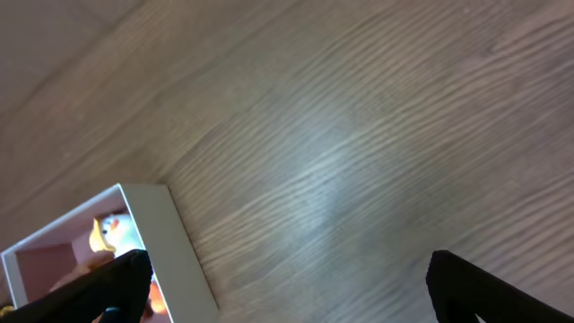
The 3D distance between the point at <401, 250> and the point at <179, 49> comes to 42 centimeters.
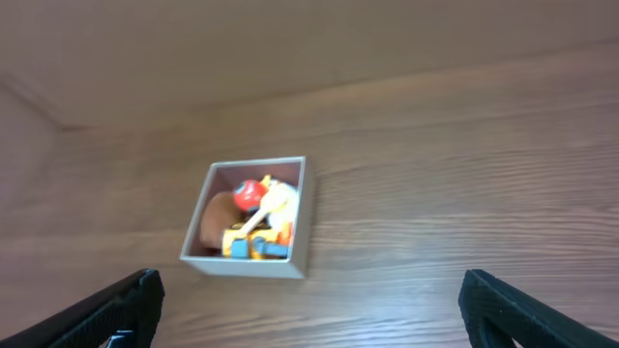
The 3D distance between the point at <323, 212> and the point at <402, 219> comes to 14 centimeters.
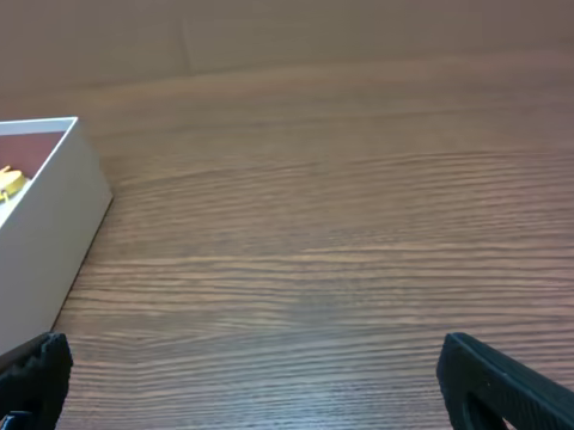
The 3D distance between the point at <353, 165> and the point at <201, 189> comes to 16 centimeters.
